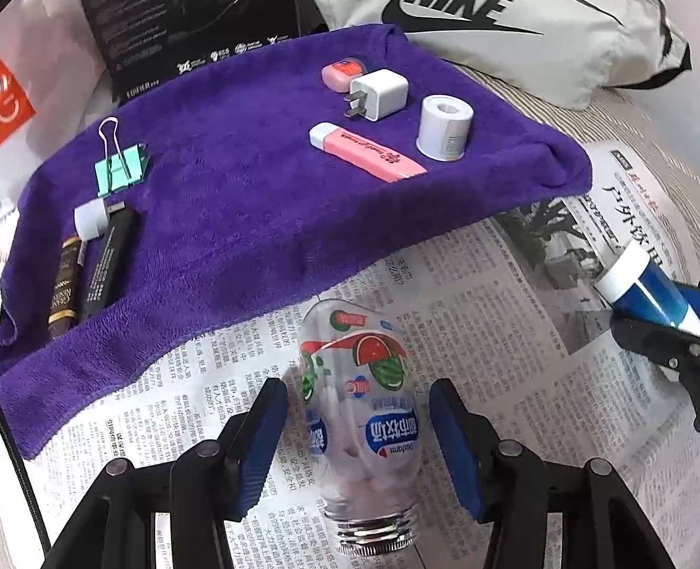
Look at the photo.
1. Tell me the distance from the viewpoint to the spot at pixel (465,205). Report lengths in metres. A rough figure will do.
Roughly 0.14 metres from the viewpoint.
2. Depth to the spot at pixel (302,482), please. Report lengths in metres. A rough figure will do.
Estimated at 0.10 metres.
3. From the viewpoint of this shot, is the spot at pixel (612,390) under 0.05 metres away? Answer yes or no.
no
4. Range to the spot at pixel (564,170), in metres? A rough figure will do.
It's 0.15 metres away.
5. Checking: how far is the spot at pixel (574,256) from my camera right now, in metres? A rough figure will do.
It's roughly 0.15 metres from the lens.
